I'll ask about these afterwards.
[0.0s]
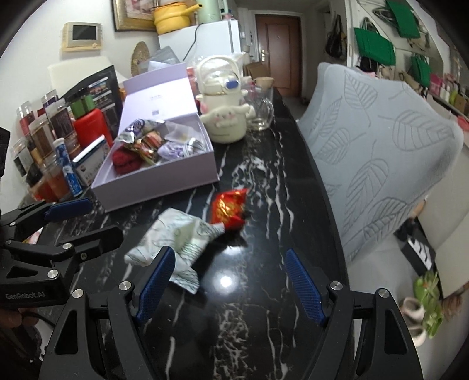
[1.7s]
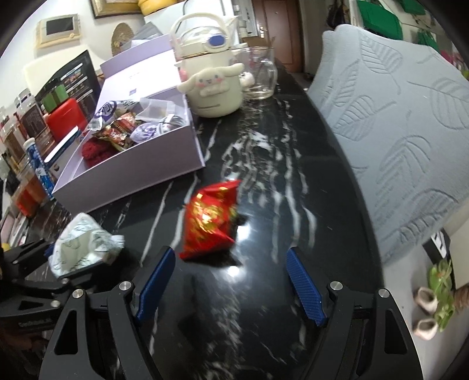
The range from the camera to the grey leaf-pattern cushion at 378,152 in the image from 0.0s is 243 mm.
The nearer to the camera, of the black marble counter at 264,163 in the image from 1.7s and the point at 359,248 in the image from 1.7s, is the point at 359,248 in the image from 1.7s.
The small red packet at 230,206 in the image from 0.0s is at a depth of 222 mm.
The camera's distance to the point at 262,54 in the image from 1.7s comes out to 242 mm.
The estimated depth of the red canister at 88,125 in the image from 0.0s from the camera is 346 mm.
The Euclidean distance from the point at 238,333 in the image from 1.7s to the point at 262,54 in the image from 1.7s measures 385 mm.
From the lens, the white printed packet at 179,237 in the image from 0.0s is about 177 mm away.
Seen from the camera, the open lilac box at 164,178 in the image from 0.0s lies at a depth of 273 mm.
